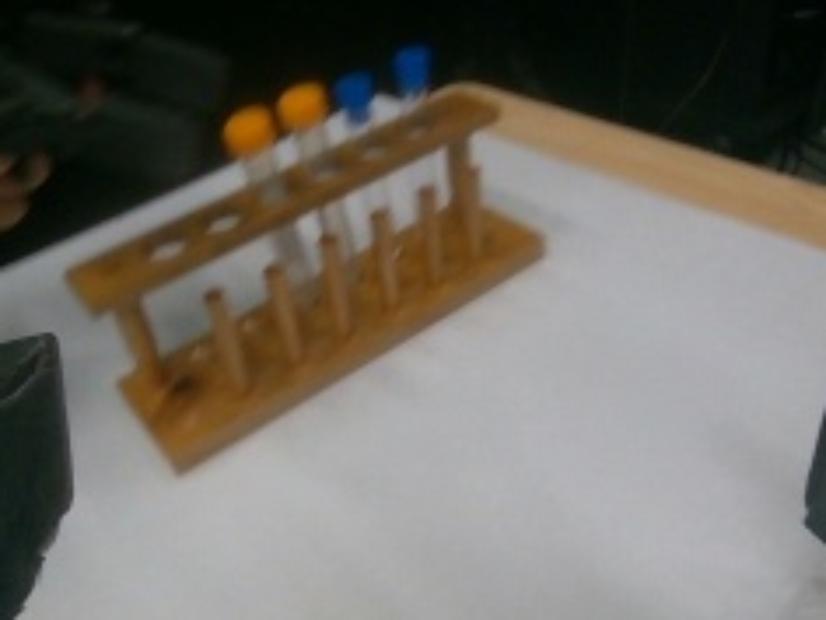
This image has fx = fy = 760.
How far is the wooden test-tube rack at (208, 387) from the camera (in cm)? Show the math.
Actual size ≈ 19.5 cm
Edge pixels: (134, 366), (480, 198)
Size in the image = √((480 − 134)² + (366 − 198)²) = 385 px
Depth = focal length × actual size / size in the image = 760 × 19.5 / 385 = 38.5 cm
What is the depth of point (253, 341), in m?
0.393
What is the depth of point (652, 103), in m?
1.510
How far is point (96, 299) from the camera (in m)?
0.321
